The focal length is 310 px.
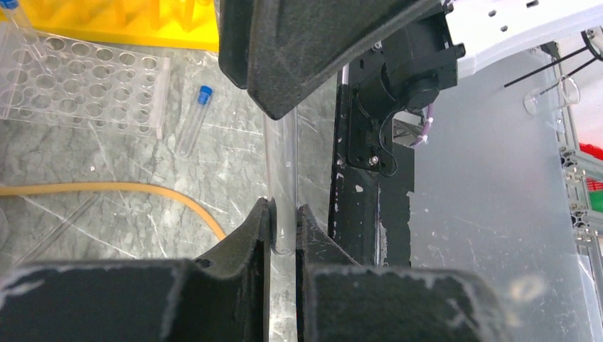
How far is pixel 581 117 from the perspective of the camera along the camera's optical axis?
2.218 ft

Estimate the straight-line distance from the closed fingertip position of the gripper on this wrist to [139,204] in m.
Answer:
0.208

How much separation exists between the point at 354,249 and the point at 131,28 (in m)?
0.349

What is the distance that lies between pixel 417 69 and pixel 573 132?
57.8cm

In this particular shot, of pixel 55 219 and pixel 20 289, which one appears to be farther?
pixel 55 219

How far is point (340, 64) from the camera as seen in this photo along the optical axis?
3.24 inches

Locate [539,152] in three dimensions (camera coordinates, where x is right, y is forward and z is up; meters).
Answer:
(0.458, 0.583, 0.040)

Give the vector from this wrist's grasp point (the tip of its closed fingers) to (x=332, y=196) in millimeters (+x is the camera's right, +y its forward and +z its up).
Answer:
(45, 233, -11)

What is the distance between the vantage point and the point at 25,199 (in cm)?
26.0

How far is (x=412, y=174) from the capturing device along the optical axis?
1.426ft

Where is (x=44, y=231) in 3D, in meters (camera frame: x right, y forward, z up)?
(-0.219, 0.260, -0.050)

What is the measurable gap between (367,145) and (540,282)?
377 millimetres

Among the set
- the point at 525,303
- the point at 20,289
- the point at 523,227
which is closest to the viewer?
the point at 20,289

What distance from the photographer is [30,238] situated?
0.836 feet

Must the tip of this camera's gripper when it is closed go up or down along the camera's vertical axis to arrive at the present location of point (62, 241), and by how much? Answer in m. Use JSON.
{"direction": "down", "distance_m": 0.042}

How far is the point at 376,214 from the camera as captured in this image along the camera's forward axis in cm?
39.4

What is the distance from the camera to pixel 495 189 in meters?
0.504

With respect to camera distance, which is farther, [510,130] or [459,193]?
[510,130]

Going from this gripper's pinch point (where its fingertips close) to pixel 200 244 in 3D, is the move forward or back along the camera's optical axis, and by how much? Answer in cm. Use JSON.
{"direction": "forward", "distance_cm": 15.6}

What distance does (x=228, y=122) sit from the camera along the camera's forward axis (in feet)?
1.146

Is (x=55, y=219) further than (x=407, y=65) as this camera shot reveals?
No

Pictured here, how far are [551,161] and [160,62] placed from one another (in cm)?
69.8

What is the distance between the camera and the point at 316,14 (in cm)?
7.3

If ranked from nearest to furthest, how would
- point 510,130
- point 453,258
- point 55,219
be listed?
1. point 55,219
2. point 453,258
3. point 510,130

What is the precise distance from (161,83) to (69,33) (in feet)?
0.307

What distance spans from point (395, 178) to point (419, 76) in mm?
153

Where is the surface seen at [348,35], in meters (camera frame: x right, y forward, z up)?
(0.012, 0.079, 0.035)
